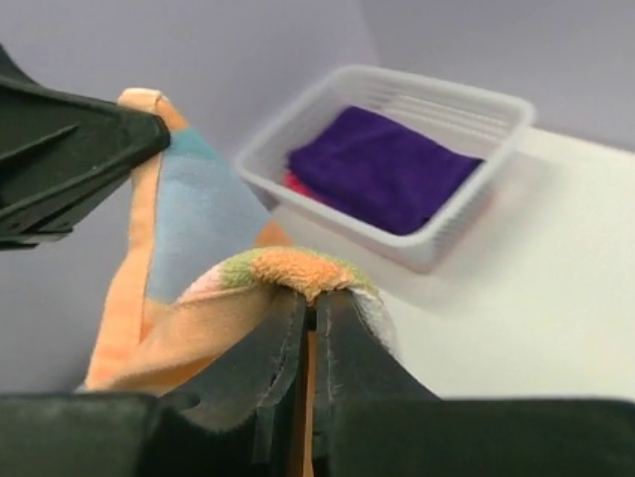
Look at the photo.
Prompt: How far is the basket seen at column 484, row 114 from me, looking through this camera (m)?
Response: About 0.748 m.

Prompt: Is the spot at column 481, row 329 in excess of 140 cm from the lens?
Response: No.

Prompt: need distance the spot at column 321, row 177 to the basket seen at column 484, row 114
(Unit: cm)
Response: About 23.1 cm.

